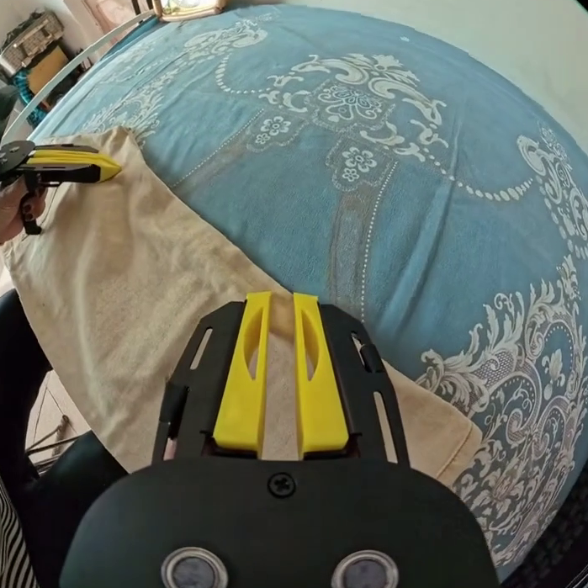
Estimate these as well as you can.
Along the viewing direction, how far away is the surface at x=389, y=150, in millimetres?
Maybe 216mm.
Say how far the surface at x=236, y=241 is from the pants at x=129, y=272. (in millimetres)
About 107mm, straight-line.
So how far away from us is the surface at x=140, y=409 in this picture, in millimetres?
Depth: 156mm.
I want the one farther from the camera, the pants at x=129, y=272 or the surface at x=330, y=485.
That would be the pants at x=129, y=272.
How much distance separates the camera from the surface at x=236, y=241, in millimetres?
Around 198mm.
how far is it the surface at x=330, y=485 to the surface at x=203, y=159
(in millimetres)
Best guess: 286mm.
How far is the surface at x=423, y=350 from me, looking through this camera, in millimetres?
It's about 170mm away.
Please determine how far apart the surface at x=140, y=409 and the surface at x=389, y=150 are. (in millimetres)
Looks like 343mm.
